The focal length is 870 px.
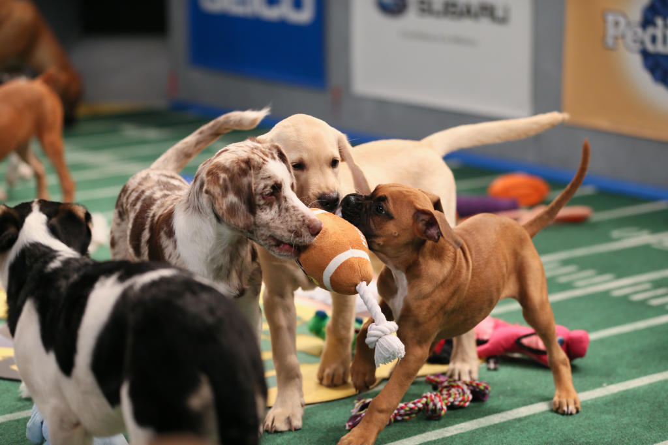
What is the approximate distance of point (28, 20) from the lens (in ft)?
46.2

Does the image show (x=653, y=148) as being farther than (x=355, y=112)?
No

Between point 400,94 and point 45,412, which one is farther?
point 400,94

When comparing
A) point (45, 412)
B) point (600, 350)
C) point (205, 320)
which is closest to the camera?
point (205, 320)

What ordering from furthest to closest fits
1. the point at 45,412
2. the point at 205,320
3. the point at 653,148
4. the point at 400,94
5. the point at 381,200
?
the point at 400,94 → the point at 653,148 → the point at 381,200 → the point at 45,412 → the point at 205,320

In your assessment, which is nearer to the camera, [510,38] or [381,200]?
[381,200]

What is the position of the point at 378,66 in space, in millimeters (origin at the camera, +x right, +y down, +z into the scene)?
(603, -2109, 11750)

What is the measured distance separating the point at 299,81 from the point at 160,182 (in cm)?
862

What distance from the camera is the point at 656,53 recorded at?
8695 mm

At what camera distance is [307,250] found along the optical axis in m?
3.62

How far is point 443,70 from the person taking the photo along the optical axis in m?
11.0

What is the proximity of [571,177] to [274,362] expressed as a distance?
20.4ft

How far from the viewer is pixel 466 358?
193 inches

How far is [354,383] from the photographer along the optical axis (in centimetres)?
426

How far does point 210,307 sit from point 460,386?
2.33 m

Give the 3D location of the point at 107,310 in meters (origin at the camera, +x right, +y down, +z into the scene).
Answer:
(-0.71, 0.28, 2.74)

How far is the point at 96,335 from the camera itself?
274cm

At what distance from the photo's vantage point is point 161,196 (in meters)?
4.27

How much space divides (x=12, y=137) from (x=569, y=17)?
5.96m

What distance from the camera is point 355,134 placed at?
480 inches

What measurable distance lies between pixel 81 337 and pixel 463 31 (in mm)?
8579

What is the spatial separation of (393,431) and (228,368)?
6.52ft

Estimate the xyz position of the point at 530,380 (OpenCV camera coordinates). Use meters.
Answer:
(1.11, 0.89, 4.91)
